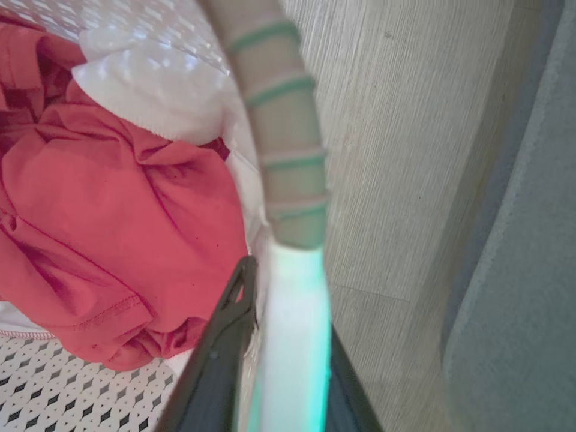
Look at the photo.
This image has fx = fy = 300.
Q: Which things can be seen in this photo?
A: Laundry, a perforated basket, a wood-look floor, a grey surface and a gripper
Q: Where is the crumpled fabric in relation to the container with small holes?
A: The crumpled fabric is inside the container with small holes.
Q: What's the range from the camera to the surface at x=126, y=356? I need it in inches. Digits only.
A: 7.1
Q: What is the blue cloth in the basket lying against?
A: There is no blue cloth to be seen; the large cloth in the basket is red.
